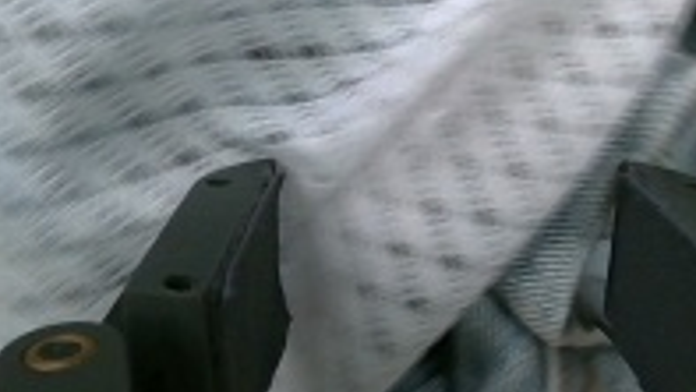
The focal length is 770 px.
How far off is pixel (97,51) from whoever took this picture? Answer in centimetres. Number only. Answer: 12.4
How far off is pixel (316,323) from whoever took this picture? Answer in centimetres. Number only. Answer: 10.9
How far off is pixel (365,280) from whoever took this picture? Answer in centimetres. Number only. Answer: 10.4
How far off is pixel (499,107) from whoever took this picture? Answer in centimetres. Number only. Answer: 10.4
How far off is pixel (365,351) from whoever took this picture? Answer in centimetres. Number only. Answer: 10.6
